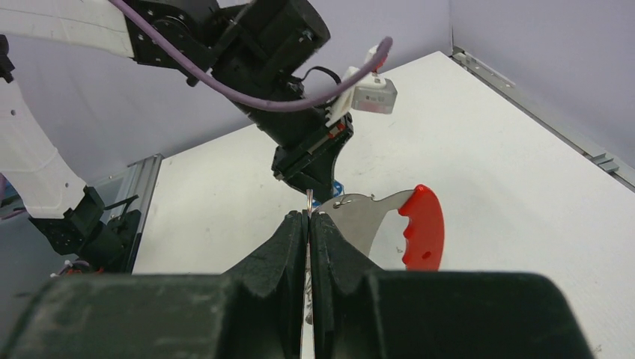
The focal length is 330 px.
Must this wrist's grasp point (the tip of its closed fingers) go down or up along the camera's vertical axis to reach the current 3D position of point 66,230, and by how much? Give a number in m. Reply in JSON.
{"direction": "down", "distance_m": 0.059}

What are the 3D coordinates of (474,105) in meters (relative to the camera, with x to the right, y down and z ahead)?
(0.285, -0.131, 0.579)

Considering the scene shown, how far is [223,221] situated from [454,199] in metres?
0.373

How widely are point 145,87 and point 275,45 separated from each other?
0.526m

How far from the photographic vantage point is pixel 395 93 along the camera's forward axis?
31.7 cm

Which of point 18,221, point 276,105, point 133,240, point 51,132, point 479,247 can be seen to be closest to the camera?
point 276,105

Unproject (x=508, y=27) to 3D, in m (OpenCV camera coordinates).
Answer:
(0.336, -0.265, 0.560)

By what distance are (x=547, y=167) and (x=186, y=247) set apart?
0.562 m

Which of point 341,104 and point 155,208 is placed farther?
point 155,208

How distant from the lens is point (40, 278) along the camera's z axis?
0.601 metres

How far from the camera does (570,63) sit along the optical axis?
461 millimetres

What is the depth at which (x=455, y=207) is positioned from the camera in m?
0.443

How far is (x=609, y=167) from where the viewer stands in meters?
0.426

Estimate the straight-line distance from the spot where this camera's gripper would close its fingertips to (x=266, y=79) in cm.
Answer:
19.0

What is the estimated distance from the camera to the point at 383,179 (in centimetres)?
51.9

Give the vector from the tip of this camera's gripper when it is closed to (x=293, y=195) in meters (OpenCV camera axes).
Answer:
(-0.033, 0.010, 0.406)

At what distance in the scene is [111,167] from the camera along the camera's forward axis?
2.604ft

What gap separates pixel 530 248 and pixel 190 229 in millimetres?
513

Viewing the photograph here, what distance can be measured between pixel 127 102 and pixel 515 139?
75.1 centimetres

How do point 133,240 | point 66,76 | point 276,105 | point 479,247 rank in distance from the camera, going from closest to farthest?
point 276,105 < point 479,247 < point 133,240 < point 66,76

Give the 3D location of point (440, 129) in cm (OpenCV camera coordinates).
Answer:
(21.7, -8.5, 56.2)

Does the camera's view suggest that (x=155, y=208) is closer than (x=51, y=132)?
Yes

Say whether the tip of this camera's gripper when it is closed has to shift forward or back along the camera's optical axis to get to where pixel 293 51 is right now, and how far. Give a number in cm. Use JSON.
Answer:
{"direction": "forward", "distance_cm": 13.4}

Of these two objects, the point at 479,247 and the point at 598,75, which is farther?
the point at 598,75

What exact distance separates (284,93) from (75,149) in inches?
26.78

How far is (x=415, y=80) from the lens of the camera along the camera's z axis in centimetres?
69.2

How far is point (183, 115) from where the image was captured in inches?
29.31
